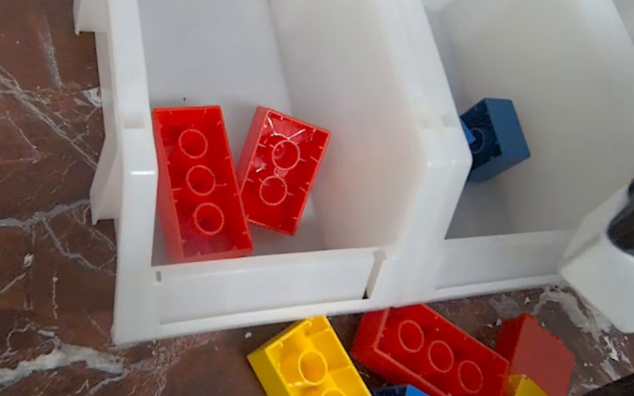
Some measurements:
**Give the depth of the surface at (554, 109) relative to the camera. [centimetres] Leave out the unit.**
30.9

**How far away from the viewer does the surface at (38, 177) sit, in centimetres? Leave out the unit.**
21.3

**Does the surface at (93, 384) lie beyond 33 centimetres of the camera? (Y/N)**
N

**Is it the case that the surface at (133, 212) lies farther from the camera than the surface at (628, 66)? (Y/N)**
N

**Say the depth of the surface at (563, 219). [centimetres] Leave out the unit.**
30.9

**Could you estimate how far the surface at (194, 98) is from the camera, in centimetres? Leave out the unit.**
26.1

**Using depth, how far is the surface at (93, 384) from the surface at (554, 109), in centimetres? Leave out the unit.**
25.5

